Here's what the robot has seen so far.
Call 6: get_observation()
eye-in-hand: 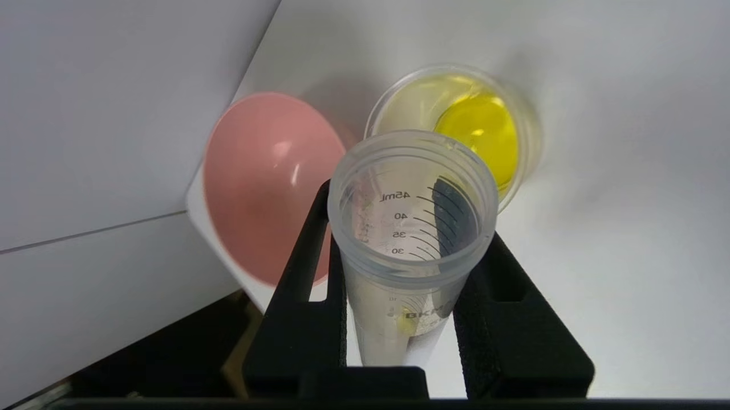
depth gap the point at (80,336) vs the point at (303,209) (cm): 11.5
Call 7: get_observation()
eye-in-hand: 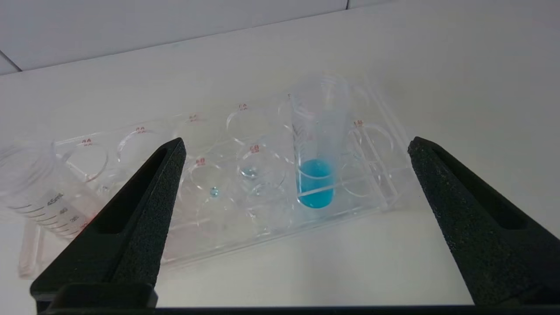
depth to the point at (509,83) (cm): 31.2
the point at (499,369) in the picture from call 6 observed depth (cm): 6.5
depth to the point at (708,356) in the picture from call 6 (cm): 22.6
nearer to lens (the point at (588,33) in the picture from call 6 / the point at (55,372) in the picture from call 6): point at (588,33) in the picture from call 6
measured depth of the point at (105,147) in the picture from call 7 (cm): 27.5
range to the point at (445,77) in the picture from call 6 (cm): 26.8
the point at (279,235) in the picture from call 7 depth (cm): 23.5
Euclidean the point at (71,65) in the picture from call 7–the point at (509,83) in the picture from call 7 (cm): 50.0
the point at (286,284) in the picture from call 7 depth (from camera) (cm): 21.8
